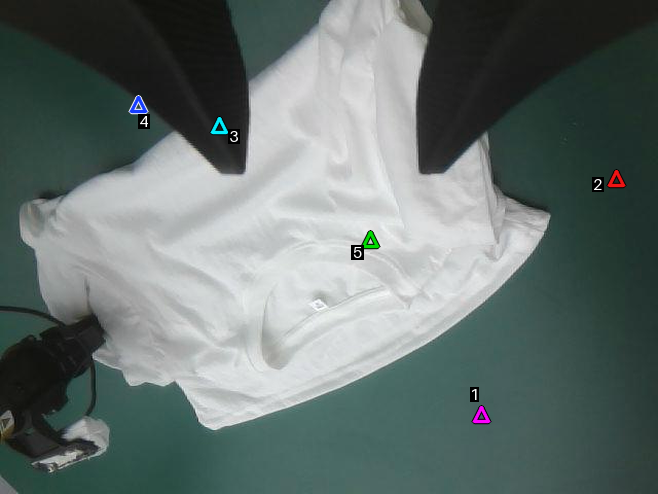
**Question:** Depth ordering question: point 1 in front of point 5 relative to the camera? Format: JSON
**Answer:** {"result": false}

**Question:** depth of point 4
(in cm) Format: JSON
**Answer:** {"result_cm": 45.1}

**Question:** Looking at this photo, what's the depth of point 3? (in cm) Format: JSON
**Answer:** {"result_cm": 9.5}

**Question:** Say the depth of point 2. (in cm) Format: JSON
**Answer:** {"result_cm": 42.2}

